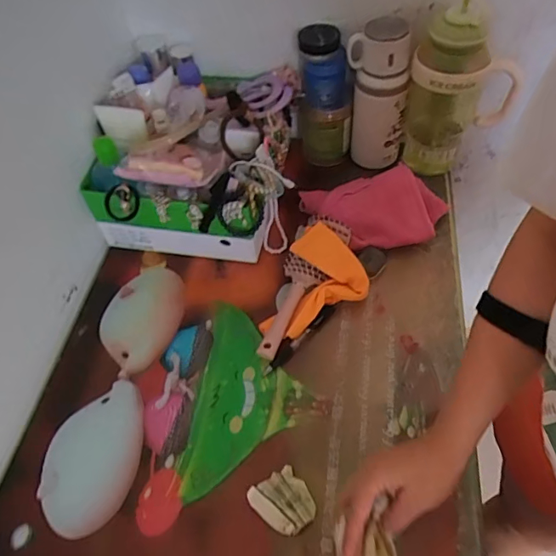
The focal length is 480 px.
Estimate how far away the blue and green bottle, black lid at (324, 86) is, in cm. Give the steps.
Edges: (323, 23), (327, 166)
Physical span ≈ 23.1 cm
Span in pixels = √((327 − 323)² + (166 − 23)²) = 143 px
Distance from the camera = focal length × physical span / span in pixels = 480 × 23.1 / 143 = 77.5 cm
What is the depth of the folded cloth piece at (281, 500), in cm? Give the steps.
Edges: (264, 479), (306, 527)
Physical span ≈ 6.9 cm
Span in pixels = √((306 − 264)² + (527 − 479)²) = 64 px
Distance from the camera = focal length × physical span / span in pixels = 480 × 6.9 / 64 = 51.8 cm
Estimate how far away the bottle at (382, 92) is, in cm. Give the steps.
Edges: (378, 16), (378, 170)
Physical span ≈ 24.2 cm
Span in pixels = 170 − 16 = 154 px
Distance from the camera = focal length × physical span / span in pixels = 480 × 24.2 / 154 = 75.4 cm
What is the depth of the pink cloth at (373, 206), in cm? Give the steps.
Edges: (304, 212), (421, 180)
Physical span ≈ 18.7 cm
Span in pixels = √((421 − 304)² + (212 − 180)²) = 121 px
Distance from the camera = focal length × physical span / span in pixels = 480 × 18.7 / 121 = 74.2 cm
